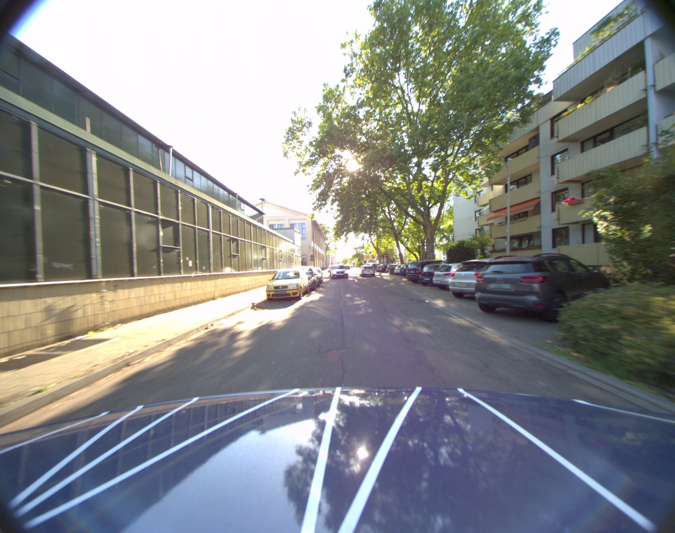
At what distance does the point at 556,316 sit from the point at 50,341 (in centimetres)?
1076

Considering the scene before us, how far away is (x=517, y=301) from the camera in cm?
583

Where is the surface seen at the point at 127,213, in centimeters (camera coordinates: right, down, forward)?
(-580, -153, 650)

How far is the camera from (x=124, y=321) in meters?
6.19

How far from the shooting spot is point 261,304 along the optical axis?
1069 centimetres

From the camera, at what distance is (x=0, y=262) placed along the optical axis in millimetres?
4072

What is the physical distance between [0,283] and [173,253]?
4.27m

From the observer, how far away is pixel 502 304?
239 inches

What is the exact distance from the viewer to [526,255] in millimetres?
20220

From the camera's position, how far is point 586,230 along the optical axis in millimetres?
15829

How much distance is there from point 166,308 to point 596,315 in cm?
1074

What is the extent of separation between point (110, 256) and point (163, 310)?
2.32 metres

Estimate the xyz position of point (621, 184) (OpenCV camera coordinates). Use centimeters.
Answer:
(1057, -318, 886)

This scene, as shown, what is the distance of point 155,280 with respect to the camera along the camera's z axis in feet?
24.3

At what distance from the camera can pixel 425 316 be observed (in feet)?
25.6

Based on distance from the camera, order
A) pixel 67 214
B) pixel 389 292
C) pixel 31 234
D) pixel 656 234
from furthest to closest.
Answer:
1. pixel 389 292
2. pixel 656 234
3. pixel 67 214
4. pixel 31 234

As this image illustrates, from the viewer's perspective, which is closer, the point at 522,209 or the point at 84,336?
the point at 84,336

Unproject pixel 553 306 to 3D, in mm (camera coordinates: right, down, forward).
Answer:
(5081, 877, 5610)

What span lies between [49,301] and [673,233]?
645 inches

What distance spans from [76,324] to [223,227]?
7.37 metres

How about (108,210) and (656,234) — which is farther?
(656,234)

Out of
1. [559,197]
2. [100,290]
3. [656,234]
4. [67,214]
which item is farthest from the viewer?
[559,197]

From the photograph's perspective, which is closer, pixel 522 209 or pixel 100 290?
pixel 100 290
